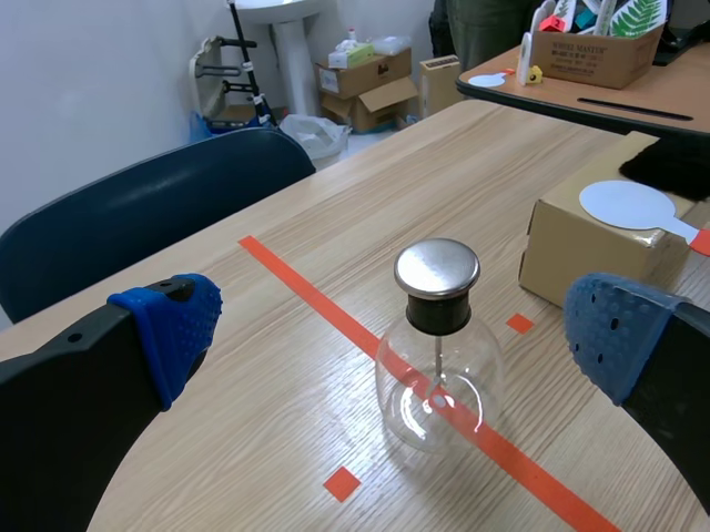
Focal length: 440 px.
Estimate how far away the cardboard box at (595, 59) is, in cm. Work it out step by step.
Actual size ≈ 8.1 cm
Opposite edges: (595, 36), (597, 84)
Size in the image = √((597 - 595)² + (84 - 36)²) = 48 px
Distance = focal length · actual size / size in the image = 440 · 8.1 / 48 = 74.2 cm
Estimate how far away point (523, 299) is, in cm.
42.9
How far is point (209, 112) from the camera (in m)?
2.00
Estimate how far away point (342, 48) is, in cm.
206.4
